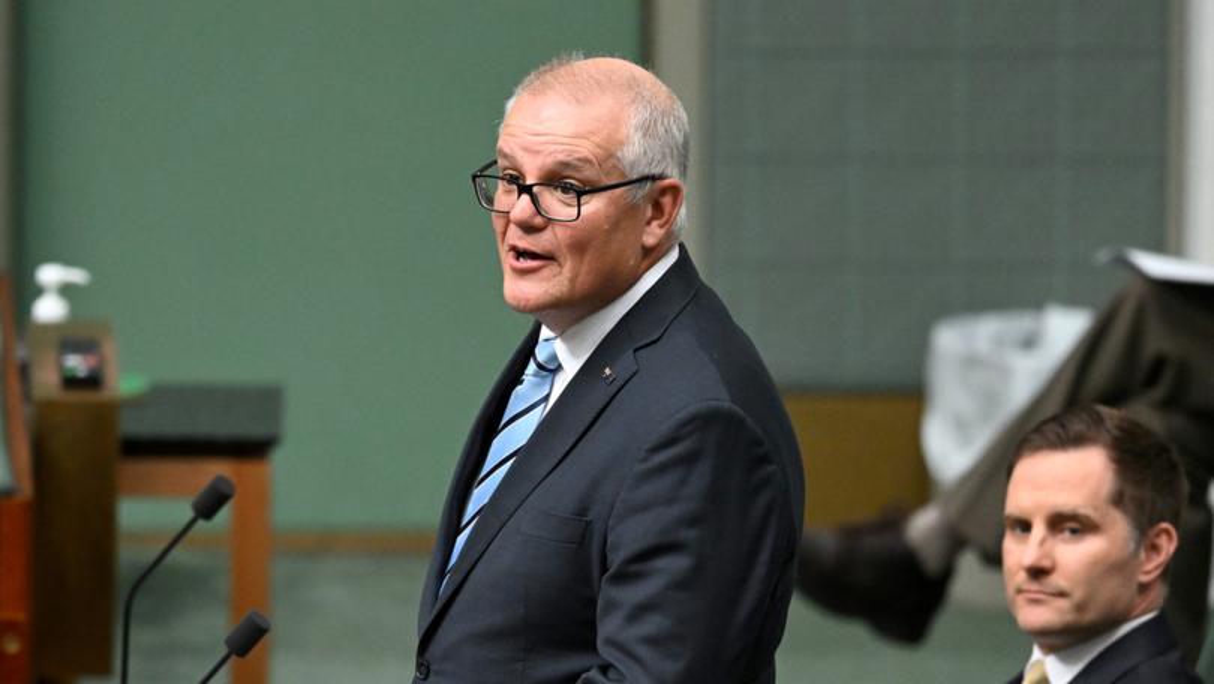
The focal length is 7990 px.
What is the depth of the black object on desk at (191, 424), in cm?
1087.2
